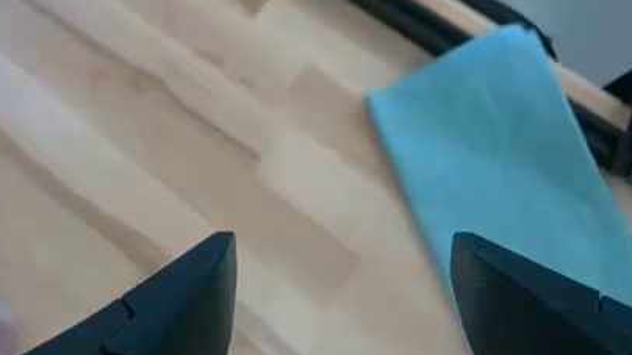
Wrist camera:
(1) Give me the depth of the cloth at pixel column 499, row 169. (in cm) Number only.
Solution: 33.4
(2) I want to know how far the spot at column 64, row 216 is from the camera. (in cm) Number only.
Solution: 36.6
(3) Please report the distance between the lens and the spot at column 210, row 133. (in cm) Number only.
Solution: 36.5
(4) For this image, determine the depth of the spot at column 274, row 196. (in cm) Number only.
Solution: 35.3
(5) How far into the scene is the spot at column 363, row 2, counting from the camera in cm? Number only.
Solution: 35.7
